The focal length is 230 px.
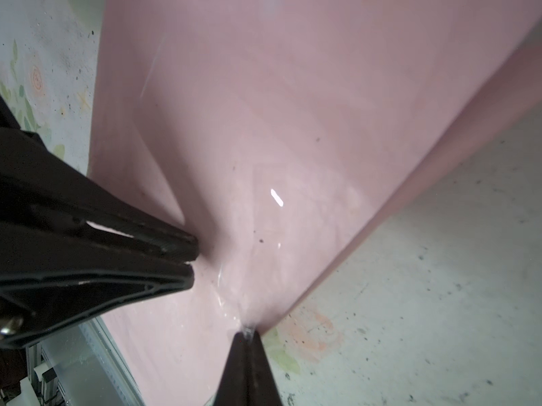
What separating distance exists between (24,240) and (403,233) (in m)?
0.16

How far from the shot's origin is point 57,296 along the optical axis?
0.08 m

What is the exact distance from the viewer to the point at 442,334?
0.13 metres

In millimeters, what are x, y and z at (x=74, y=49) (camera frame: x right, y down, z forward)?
(-227, -166, 247)

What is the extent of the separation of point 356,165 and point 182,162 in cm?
6.5

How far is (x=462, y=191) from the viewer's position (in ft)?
0.39

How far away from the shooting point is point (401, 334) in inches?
5.46

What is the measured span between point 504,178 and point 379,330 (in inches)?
3.78

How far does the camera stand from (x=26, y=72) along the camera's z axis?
0.32 meters

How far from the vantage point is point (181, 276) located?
0.263 ft

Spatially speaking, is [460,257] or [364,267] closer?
[460,257]

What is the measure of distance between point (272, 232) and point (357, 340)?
0.12 m

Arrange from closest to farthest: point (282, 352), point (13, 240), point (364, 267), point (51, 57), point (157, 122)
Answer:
point (13, 240)
point (157, 122)
point (364, 267)
point (282, 352)
point (51, 57)

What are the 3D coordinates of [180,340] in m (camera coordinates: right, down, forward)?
(-0.050, 0.071, 0.117)

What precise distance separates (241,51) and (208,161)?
1.34 inches

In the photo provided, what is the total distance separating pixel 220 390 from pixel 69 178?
3.25 inches

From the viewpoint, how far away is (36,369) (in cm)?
61.1

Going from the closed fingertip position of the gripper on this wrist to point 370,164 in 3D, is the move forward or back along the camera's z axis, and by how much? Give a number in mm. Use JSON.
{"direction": "back", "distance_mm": 34}

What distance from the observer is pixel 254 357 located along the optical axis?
0.241 feet

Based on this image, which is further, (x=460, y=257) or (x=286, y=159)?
(x=460, y=257)

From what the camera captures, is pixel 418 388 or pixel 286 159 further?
pixel 418 388

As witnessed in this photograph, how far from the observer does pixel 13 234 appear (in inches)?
2.24

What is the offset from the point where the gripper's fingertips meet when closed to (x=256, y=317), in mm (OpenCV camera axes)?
(5, -12, -2)

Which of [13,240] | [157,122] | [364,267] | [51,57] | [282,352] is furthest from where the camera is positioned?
[51,57]

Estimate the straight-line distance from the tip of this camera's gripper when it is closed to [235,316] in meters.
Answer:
0.01

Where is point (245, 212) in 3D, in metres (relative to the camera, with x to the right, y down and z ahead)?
(-0.009, 0.003, 0.080)

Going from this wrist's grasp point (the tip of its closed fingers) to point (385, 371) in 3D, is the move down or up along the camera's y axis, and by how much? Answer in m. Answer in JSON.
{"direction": "down", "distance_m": 0.045}
